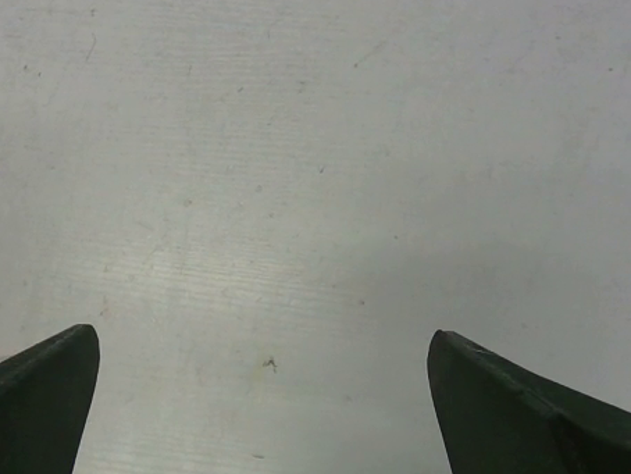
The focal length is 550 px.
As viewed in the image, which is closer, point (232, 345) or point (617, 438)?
point (617, 438)

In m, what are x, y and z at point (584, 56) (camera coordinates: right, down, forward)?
(0.155, -0.104, 0.334)

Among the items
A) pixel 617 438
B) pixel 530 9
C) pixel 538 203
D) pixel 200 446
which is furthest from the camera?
pixel 530 9

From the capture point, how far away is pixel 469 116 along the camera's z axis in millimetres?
327

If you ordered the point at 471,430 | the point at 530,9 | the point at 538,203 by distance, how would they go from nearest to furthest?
the point at 471,430, the point at 538,203, the point at 530,9

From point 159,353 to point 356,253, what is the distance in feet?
0.409

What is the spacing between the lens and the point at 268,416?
29.0 cm

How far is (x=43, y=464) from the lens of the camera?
0.351ft

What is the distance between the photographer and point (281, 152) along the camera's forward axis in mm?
325

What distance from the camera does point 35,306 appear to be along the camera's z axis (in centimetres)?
30.8

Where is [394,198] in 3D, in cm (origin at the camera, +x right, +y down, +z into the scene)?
(4.4, -2.2, 31.7)

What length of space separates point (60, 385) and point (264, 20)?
0.285 m

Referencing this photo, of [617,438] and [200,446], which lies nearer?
[617,438]

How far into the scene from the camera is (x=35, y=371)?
104 millimetres

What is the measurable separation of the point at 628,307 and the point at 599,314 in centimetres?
1.6

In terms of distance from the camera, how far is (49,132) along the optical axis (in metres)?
0.333

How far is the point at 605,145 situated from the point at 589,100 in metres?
0.028

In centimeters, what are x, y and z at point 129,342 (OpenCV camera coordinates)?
(-10.6, 6.0, 30.1)

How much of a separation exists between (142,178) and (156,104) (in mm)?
48

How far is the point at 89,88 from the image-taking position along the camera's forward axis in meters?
0.339

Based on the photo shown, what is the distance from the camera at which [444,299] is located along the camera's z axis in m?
0.303

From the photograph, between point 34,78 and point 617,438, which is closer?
point 617,438

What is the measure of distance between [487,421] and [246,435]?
20.4 centimetres
